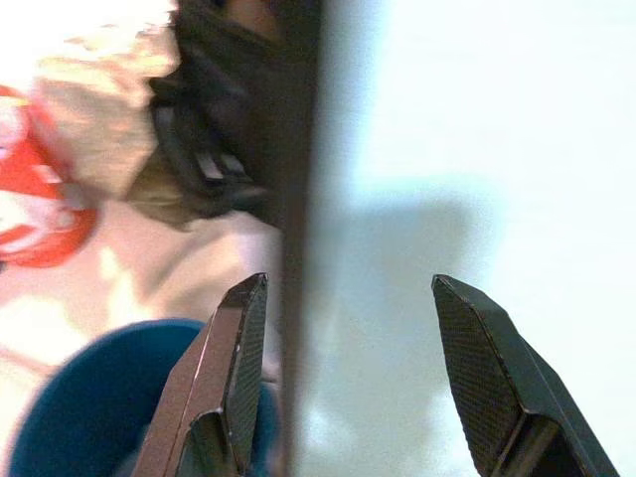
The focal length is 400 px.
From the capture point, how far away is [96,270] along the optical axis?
0.96m

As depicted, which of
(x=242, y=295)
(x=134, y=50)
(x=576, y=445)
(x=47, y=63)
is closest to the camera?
(x=576, y=445)

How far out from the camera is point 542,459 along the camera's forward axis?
69 mm

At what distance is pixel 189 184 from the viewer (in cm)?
58.4

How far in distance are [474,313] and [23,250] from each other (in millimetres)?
1063

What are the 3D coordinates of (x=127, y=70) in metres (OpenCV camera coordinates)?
(-0.438, -0.381, 0.926)

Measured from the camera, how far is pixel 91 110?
2.611 ft

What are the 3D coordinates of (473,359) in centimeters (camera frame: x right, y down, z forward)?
(3.3, 2.6, 8.5)

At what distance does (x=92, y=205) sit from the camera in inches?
41.00

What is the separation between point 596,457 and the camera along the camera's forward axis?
0.216 ft

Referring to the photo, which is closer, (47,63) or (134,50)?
(47,63)

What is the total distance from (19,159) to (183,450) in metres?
0.93

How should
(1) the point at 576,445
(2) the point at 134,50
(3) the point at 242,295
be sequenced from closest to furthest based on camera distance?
(1) the point at 576,445, (3) the point at 242,295, (2) the point at 134,50

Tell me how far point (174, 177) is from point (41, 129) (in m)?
0.48

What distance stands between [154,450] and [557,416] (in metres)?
0.07

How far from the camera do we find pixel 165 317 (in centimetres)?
89.2

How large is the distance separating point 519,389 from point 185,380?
0.06 m

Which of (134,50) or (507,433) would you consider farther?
(134,50)

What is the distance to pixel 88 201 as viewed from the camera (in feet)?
3.38

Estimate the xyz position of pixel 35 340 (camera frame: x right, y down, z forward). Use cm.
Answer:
(-59.5, 21.9, 84.9)

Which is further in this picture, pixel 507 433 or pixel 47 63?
pixel 47 63

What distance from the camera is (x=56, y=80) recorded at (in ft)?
2.60

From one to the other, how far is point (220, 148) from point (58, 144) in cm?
55.2
